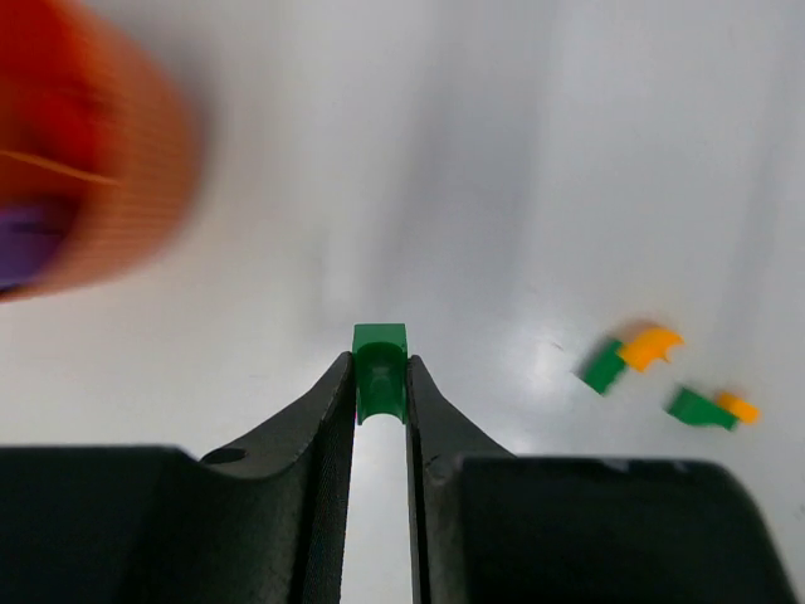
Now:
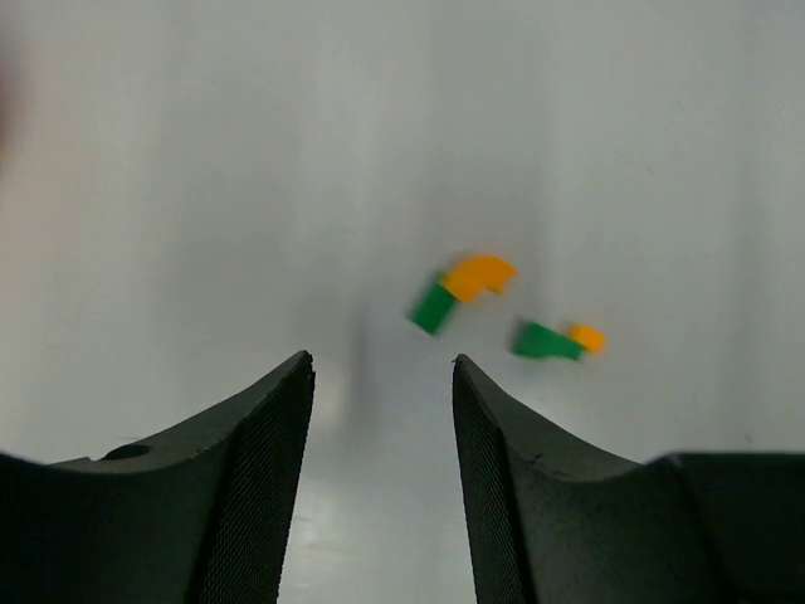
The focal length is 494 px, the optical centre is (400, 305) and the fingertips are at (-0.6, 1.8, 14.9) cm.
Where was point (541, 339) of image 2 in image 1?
[699, 408]
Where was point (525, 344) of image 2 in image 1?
[683, 410]
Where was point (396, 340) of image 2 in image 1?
[564, 394]
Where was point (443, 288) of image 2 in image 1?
[617, 355]
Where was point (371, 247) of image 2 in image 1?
[552, 308]
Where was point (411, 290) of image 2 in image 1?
[585, 351]
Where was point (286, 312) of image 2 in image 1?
[469, 364]
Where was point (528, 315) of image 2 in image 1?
[691, 384]
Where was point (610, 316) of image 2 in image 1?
[765, 392]
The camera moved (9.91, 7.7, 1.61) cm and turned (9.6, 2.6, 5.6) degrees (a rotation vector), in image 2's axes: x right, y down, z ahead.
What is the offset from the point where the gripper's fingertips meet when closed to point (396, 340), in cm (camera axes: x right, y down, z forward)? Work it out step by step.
Match in image 1: (564, 394)
Lens distortion: small
Without the rotation = (564, 394) rotated by (-9.6, -2.6, -5.6) degrees = (558, 465)
Parallax in x = 558 − 396 = 162 px
Pixels from centre = 558 − 400 = 158 px
Depth = (focal length × move right − pixels from centre × move ahead) ÷ parallax = (494 × 9.91 − 158 × 1.61) ÷ 162 = (4895.54 − 254.38) ÷ 162 = 4641.16 ÷ 162 = 28.6 cm
Right of the camera = (x − centre x) × depth ÷ focal length = (396 − 400) × 28.6 ÷ 494 = -0.2 cm
Down from the camera = (y − centre y) × depth ÷ focal length = (340 − 305) × 28.6 ÷ 494 = 2.0 cm
Offset = (right, down, depth) − fingertips = (-0.2, 2.0, 28.6) − (-0.6, 1.8, 14.9) = (0.4, 0.2, 13.7) cm
Is that point where the fingertips would close? no
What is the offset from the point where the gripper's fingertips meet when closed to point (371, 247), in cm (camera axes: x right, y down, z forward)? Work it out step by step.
Match in image 1: (552, 308)
Lens distortion: small
Without the rotation = (552, 308) rotated by (-9.6, -2.6, -5.6) degrees = (533, 377)
Parallax in x = 533 − 371 = 162 px
Pixels from centre = 533 − 400 = 133 px
Depth = (focal length × move right − pixels from centre × move ahead) ÷ parallax = (494 × 9.91 − 133 × 1.61) ÷ 162 = (4895.54 − 214.13) ÷ 162 = 4681.41 ÷ 162 = 28.9 cm
Right of the camera = (x − centre x) × depth ÷ focal length = (371 − 400) × 28.9 ÷ 494 = -1.7 cm
Down from the camera = (y − centre y) × depth ÷ focal length = (247 − 305) × 28.9 ÷ 494 = -3.4 cm
Offset = (right, down, depth) − fingertips = (-1.7, -3.4, 28.9) − (-0.6, 1.8, 14.9) = (-1.1, -5.2, 14.0) cm
Is that point where the fingertips would close? no
